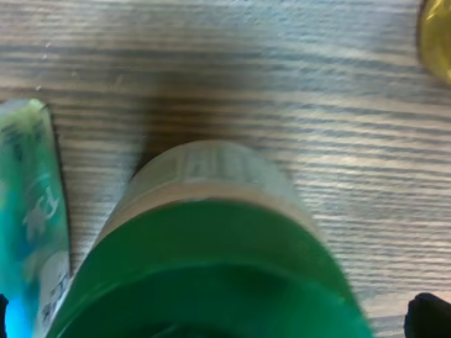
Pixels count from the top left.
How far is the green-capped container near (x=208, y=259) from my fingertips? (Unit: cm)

About 4.1 centimeters.

